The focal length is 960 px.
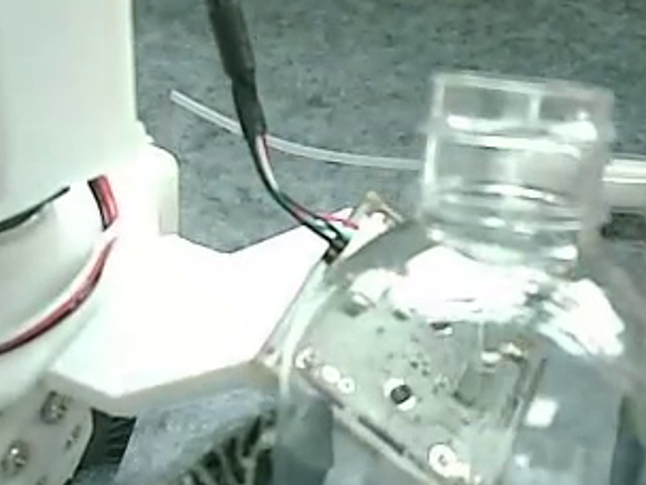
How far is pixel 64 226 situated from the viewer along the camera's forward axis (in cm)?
16.1

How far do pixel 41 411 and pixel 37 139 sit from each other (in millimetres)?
49

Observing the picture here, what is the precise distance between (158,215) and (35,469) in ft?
0.18

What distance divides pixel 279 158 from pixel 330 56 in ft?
0.16

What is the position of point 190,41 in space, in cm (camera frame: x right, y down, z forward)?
(-4.6, -7.0, 34.2)

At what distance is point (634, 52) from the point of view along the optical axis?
32.7 centimetres

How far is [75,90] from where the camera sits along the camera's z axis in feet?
0.47

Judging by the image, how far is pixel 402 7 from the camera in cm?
34.8

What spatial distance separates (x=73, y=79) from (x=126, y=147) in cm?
2.0

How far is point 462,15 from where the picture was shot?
0.34m

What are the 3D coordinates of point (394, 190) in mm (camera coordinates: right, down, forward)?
(22, -16, 296)

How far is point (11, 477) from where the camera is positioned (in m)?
0.17

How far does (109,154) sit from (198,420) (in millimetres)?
111

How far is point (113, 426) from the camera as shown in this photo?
21.8cm

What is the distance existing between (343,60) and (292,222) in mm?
73

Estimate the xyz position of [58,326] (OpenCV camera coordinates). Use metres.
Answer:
(-0.040, 0.013, 0.153)

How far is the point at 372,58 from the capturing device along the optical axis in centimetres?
33.2

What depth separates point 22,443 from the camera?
0.537 ft
